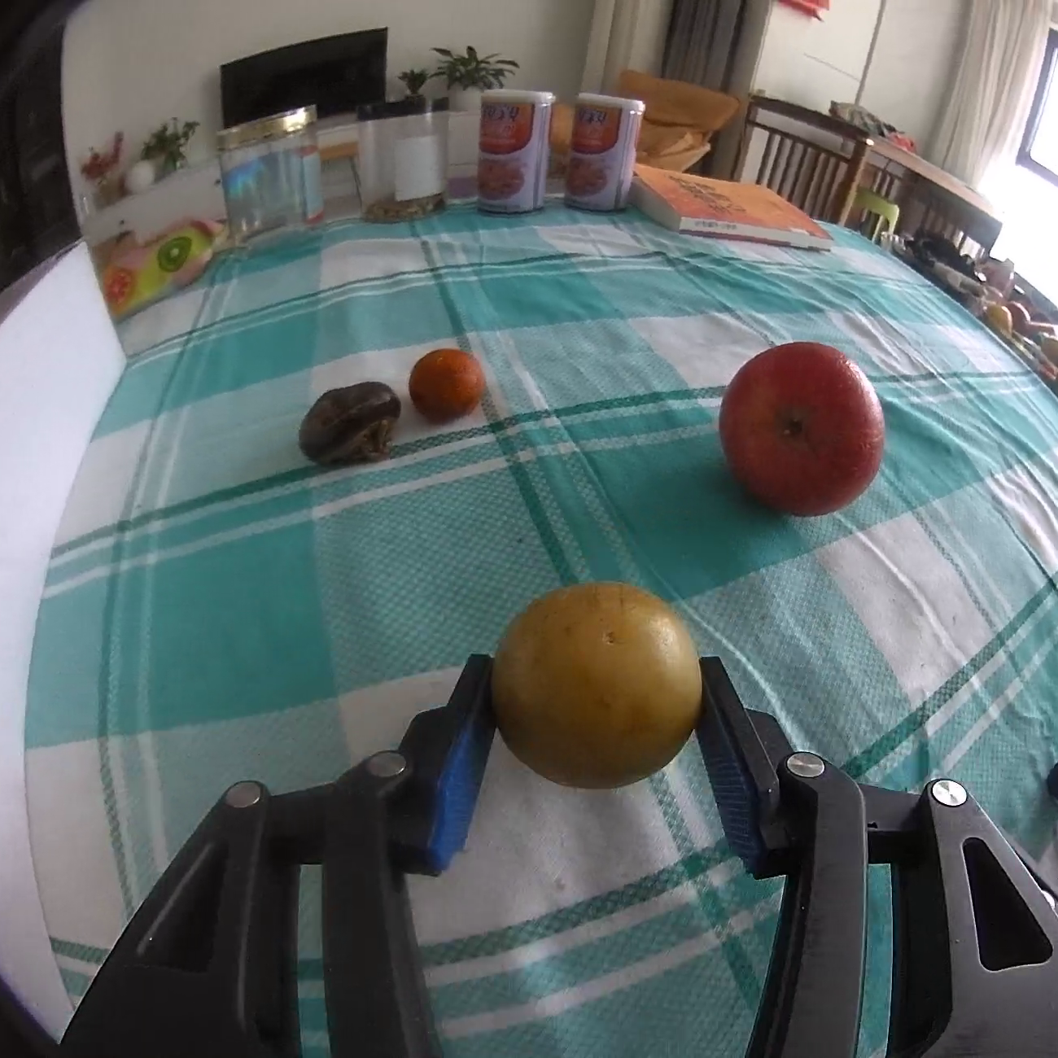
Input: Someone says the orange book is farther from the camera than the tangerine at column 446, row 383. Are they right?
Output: yes
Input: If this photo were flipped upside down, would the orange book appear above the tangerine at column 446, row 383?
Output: no
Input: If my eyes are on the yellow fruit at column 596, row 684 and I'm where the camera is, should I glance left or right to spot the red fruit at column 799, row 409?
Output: right
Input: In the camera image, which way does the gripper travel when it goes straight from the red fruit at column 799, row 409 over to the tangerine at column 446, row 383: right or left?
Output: left
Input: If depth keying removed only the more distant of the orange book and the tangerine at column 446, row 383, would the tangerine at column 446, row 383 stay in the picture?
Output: yes
